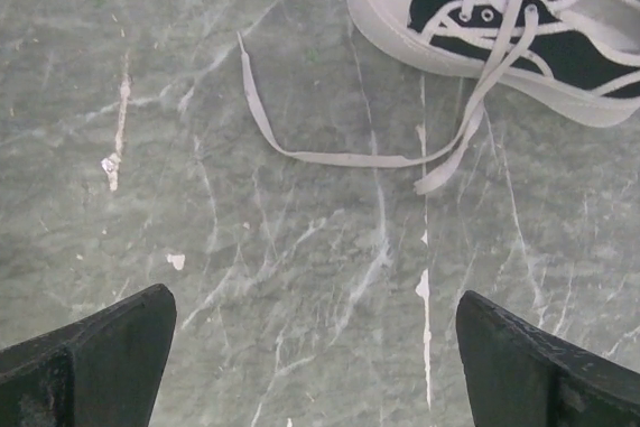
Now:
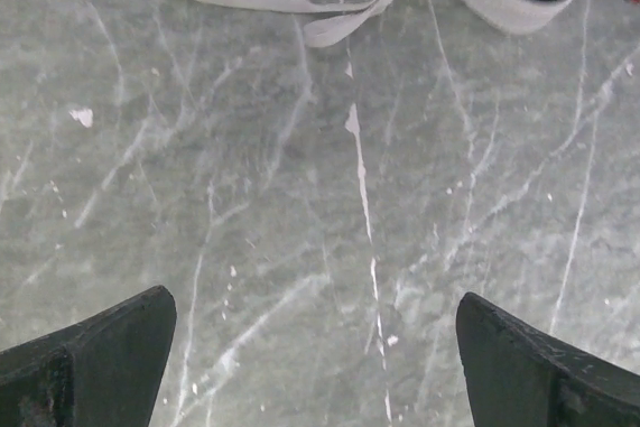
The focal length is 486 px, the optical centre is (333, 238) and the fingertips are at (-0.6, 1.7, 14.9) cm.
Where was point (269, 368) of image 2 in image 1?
out of view
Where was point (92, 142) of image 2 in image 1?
[180, 285]
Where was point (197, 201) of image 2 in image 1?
[266, 349]
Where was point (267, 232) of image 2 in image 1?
[327, 388]
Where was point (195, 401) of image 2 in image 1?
out of view
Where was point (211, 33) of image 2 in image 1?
[301, 194]
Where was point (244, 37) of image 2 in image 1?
[330, 200]
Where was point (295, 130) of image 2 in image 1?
[367, 290]
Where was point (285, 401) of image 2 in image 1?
out of view
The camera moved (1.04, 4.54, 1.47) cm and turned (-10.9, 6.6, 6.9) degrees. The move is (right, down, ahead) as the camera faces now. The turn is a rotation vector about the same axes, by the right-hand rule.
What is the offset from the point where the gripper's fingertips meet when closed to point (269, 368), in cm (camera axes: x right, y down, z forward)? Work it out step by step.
Same point in image 1: out of view, so can't triangulate
Estimated depth ≈ 33.9 cm
Right of the camera = (x - centre x) * depth / focal length = (269 - 333) * 33.9 / 486 = -4.5 cm
Down from the camera = (y - centre y) * depth / focal length = (368 - 238) * 33.9 / 486 = 9.1 cm
From the fingertips = (right, down, depth) - fingertips = (-4.5, 9.1, 33.9) - (-0.6, 1.7, 14.9) = (-3.9, 7.4, 19.0) cm
Between the fingers? no
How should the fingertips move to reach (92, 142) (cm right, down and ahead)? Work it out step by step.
Same point in image 1: (180, 285)
Lens distortion: small
With the camera's turn undone = (180, 285) rotated by (10.9, -6.6, -6.9) degrees = (118, 215)
Disparity in y = 215 - 142 = 73 px
Pixels from centre = 215 - 238 = -23 px
Depth = (focal length * move down - pixels from centre * move ahead) / disparity = (486 * 4.54 - (-23) * 1.47) / 73 = (2206.44 - (-33.81)) / 73 = 2240.25 / 73 = 30.7 cm
Right of the camera ≈ -15.4 cm
Down from the camera ≈ -6.1 cm
From the fingertips = (right, down, depth) - fingertips = (-15.4, -6.1, 30.7) - (-0.6, 1.7, 14.9) = (-14.8, -7.8, 15.8) cm
Between the fingers? no
